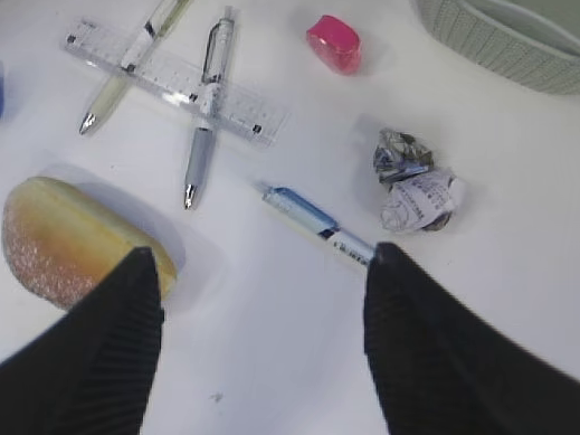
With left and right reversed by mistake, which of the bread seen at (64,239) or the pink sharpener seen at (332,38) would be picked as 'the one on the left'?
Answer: the pink sharpener
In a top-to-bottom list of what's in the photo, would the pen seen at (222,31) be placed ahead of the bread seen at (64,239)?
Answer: yes
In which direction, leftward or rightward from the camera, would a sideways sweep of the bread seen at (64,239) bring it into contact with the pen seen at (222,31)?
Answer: rightward
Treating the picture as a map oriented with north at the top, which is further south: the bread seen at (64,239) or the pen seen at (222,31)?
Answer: the bread
